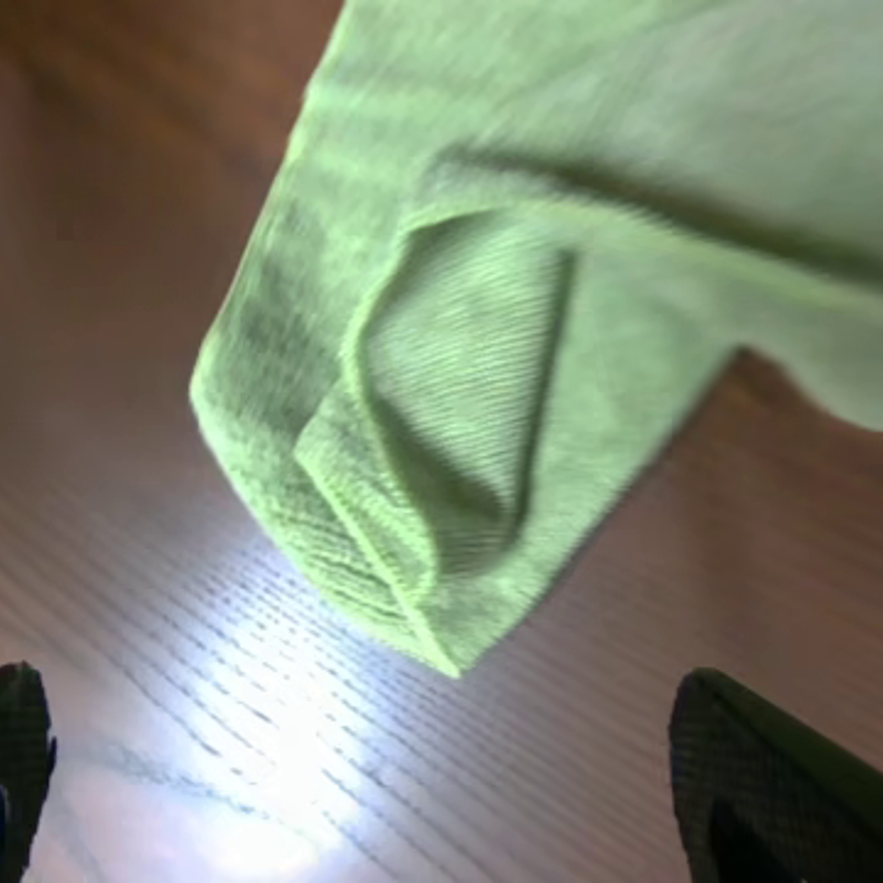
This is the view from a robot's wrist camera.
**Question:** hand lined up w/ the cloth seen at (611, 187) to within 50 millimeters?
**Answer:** no

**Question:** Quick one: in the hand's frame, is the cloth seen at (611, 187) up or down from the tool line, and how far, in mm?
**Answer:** up by 43

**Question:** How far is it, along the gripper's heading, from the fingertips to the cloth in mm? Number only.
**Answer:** 155

